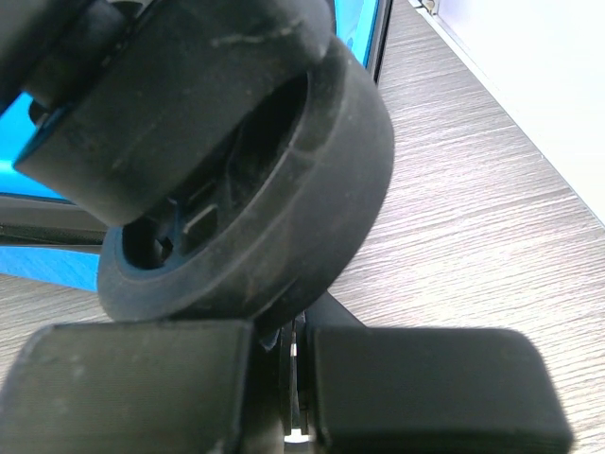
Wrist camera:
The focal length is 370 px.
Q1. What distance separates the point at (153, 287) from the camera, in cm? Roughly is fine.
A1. That's 7 cm.

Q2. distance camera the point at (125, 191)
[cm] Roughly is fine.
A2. It's roughly 7 cm from the lens.

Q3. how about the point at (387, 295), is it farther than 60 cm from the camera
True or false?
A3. False

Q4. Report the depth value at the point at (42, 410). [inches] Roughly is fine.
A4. It's 1 in away.

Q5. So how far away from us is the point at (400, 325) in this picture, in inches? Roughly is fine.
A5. Looks like 10 in.

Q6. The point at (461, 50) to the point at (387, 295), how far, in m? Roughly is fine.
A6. Somewhere around 0.34 m.

